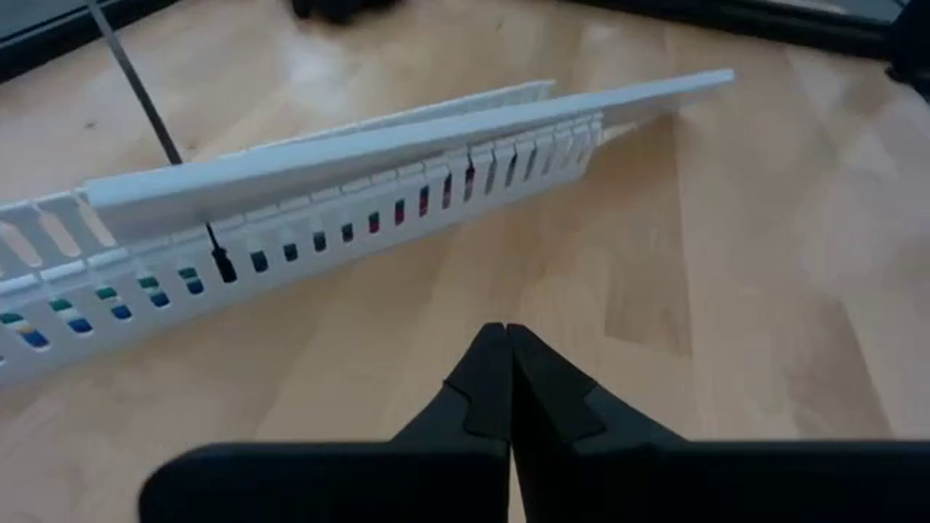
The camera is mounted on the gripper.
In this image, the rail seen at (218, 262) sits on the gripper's left.
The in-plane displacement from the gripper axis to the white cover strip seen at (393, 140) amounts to 4.3 centimetres left and 3.7 centimetres up.
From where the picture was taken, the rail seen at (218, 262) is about 21.1 centimetres away.
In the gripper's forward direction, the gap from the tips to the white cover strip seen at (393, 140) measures 11.2 centimetres.
